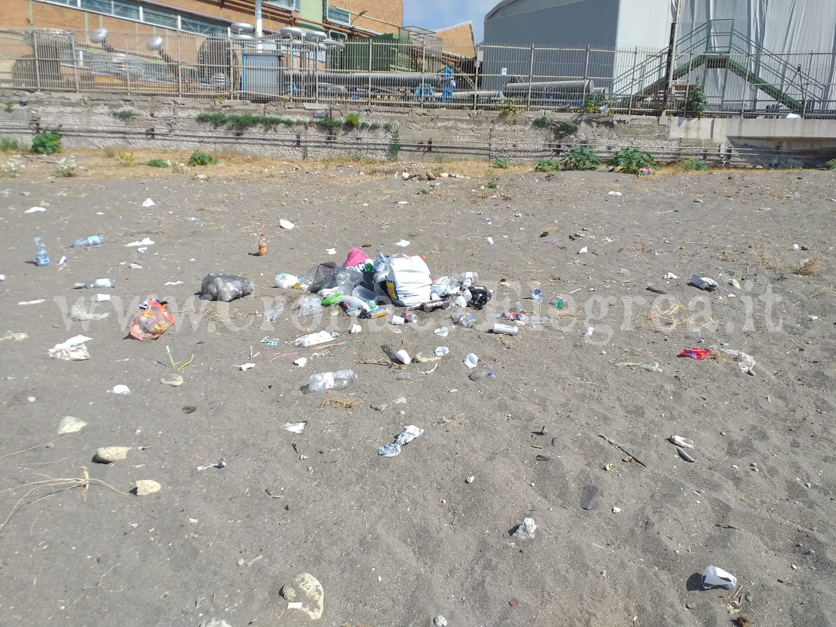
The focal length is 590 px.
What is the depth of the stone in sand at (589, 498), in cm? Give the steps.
Edge pixels: (593, 483), (584, 509)
True size ≈ 13.8 cm
Size in the image = √((593 - 584)² + (509 - 483)²) = 28 px
Depth = focal length · true size / size in the image = 590 · 13.8 / 28 = 290.8 cm
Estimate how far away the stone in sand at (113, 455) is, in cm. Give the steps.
Edge pixels: (93, 457), (128, 453)
True size ≈ 18.2 cm
Size in the image = √((128 - 93)² + (457 - 453)²) = 35 px
Depth = focal length · true size / size in the image = 590 · 18.2 / 35 = 306.8 cm
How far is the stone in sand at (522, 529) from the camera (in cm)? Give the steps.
Edge pixels: (533, 518), (519, 539)
True size ≈ 11.4 cm
Size in the image = √((533 - 519)² + (539 - 518)²) = 25 px
Depth = focal length · true size / size in the image = 590 · 11.4 / 25 = 269.0 cm
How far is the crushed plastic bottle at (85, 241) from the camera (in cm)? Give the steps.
Edge pixels: (71, 243), (104, 239)
True size ≈ 38.3 cm
Size in the image = √((104 - 71)² + (243 - 239)²) = 33 px
Depth = focal length · true size / size in the image = 590 · 38.3 / 33 = 684.8 cm
